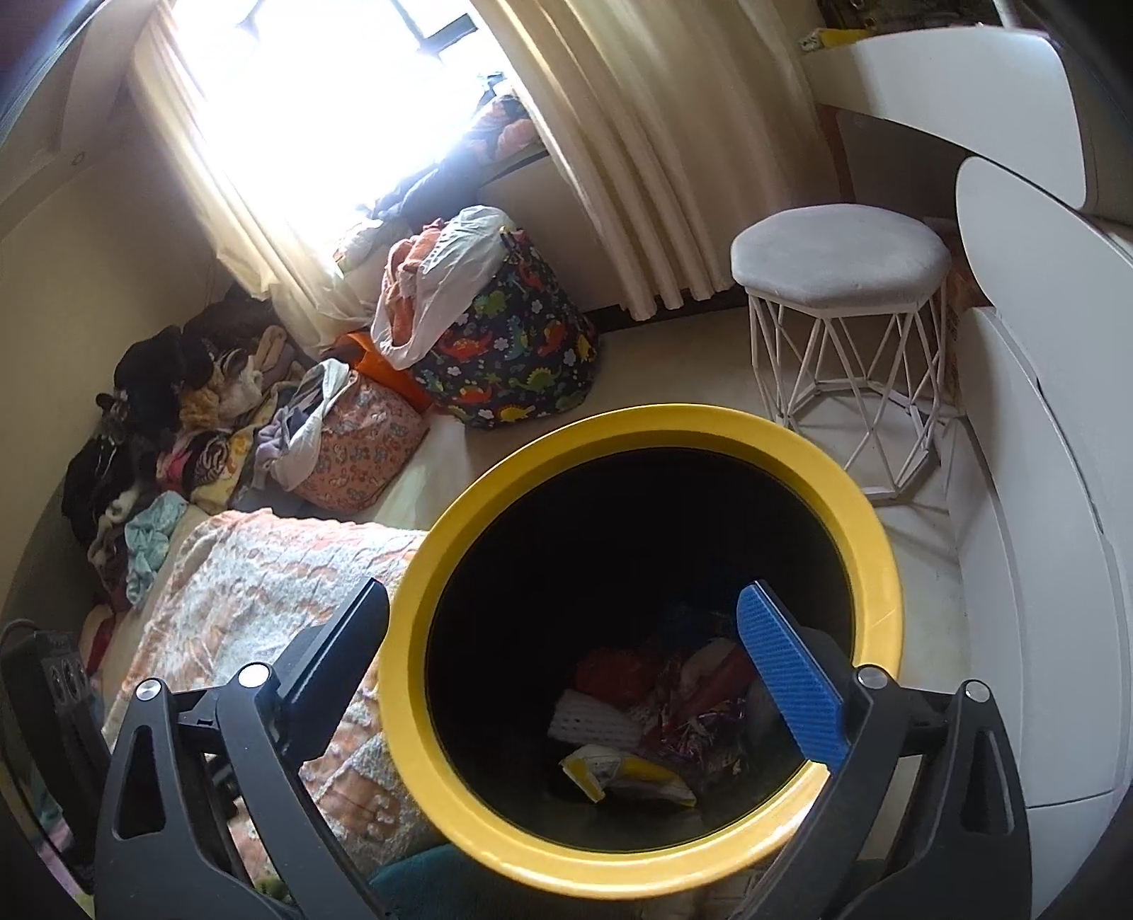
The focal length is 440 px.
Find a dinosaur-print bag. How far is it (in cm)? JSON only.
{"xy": [517, 356], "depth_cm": 109.4}
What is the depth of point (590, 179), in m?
0.888
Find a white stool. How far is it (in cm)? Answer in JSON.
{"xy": [832, 263], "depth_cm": 43.8}
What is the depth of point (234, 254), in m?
1.368
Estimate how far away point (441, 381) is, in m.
1.177
